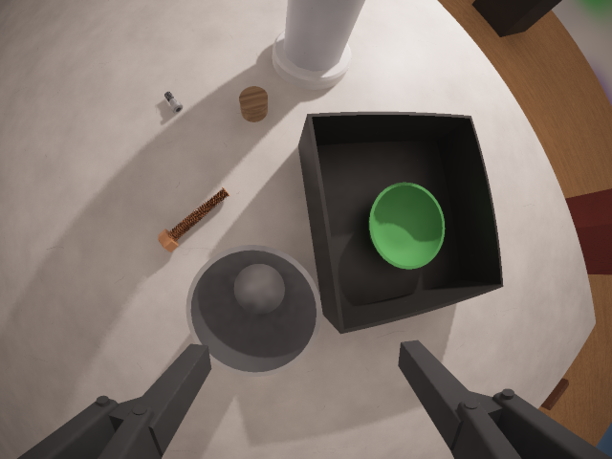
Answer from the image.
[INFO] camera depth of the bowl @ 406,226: 28 cm.
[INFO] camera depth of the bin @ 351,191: 28 cm.
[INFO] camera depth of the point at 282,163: 28 cm.
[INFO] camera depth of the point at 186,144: 26 cm.
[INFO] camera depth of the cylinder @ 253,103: 25 cm.
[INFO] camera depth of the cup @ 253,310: 26 cm.
